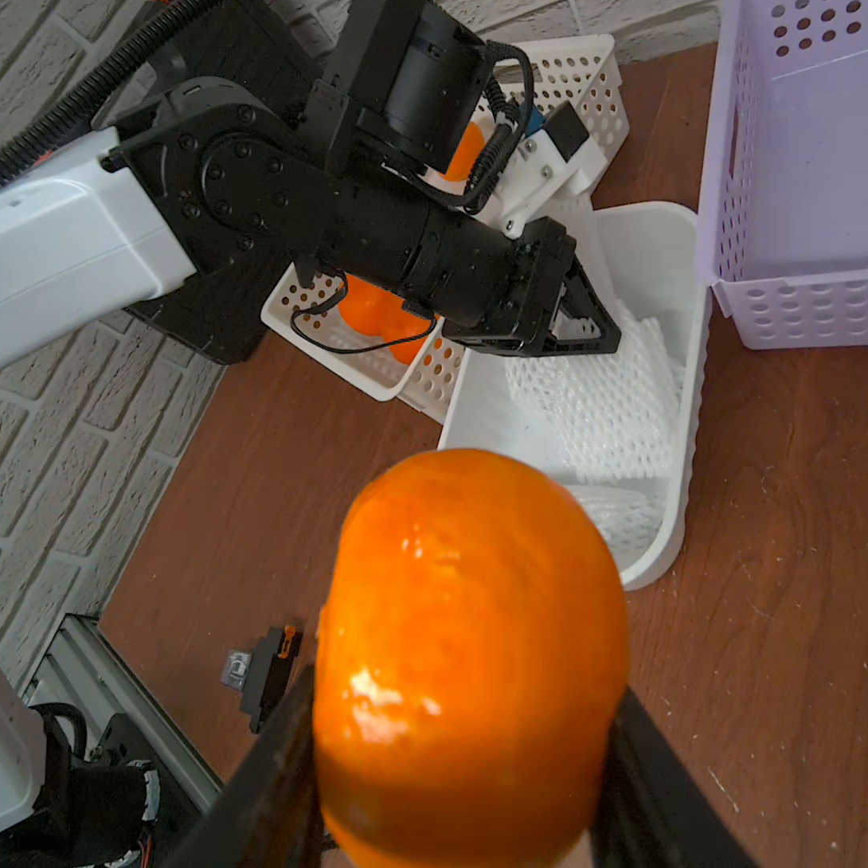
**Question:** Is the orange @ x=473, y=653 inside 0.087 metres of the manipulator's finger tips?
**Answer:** yep

